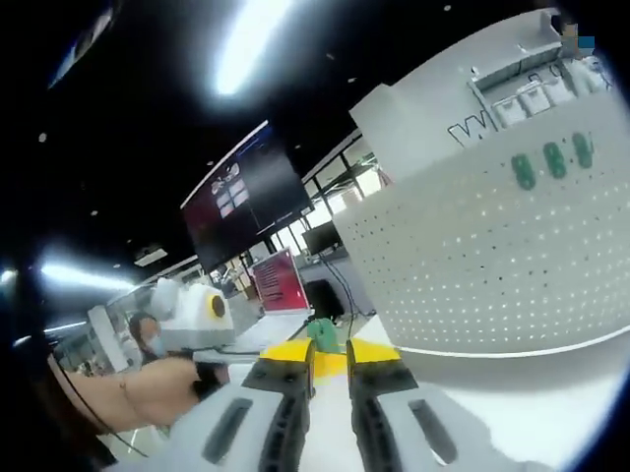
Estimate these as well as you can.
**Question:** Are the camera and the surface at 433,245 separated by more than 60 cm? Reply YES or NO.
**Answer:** NO

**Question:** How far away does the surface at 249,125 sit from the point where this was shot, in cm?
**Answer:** about 223.5 cm

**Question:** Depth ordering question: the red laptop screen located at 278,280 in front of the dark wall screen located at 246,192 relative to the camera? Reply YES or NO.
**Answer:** NO

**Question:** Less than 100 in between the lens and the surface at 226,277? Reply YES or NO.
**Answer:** NO

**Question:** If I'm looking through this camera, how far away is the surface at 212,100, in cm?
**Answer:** about 150.5 cm

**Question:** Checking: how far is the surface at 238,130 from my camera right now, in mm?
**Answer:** about 2218 mm

